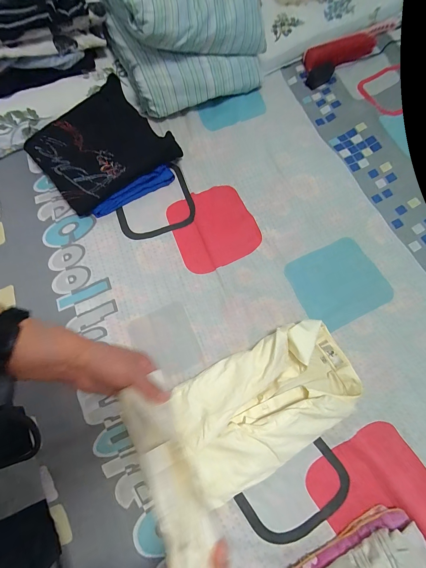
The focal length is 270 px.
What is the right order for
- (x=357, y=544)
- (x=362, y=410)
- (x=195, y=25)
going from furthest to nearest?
1. (x=195, y=25)
2. (x=362, y=410)
3. (x=357, y=544)

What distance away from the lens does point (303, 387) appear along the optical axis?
51.1 centimetres

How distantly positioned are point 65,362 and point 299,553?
0.460 metres

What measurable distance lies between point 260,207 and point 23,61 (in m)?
0.633

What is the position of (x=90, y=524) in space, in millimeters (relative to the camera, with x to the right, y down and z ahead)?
(-200, 391, 442)

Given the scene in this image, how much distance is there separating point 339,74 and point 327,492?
106.6 cm

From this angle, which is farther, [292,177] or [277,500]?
[292,177]

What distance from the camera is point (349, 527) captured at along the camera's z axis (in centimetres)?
43.8

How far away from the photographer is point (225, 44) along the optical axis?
2.186 feet

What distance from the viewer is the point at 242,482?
1.425 feet

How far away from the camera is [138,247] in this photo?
593 mm

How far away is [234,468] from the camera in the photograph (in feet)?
1.437

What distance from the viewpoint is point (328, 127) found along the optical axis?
0.763m

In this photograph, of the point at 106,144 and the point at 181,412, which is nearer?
the point at 181,412

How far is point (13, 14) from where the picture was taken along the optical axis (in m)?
0.552

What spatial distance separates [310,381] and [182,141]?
64.3cm

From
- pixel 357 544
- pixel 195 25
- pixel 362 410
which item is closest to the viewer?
pixel 357 544

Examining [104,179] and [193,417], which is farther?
[104,179]

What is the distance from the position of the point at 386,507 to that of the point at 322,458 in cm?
11.8

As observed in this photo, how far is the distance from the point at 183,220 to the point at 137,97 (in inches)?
15.67

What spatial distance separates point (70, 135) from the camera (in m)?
0.632

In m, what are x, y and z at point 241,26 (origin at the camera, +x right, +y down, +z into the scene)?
(0.071, -0.629, 0.665)

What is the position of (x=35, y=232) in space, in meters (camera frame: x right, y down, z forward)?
(-0.399, -0.114, 0.610)
